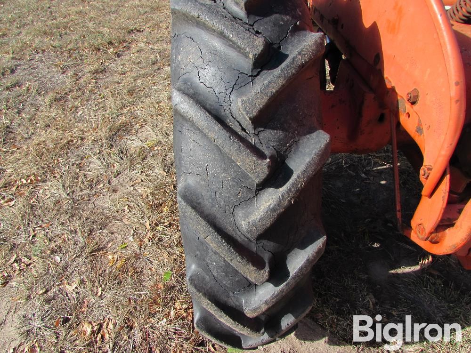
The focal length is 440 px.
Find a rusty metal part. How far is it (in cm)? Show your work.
Pixel: (395, 171)
Edges: (393, 112), (399, 230)
Size in pixels = sqrt((399 - 393)^2 + (230 - 112)^2) = 118 px
True size ≈ 28.0 cm
Distance from the camera = focal length * true size / size in pixels = 440 * 28.0 / 118 = 104.4 cm
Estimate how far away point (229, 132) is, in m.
0.81
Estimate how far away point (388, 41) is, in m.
0.92
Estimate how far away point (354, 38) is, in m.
1.07
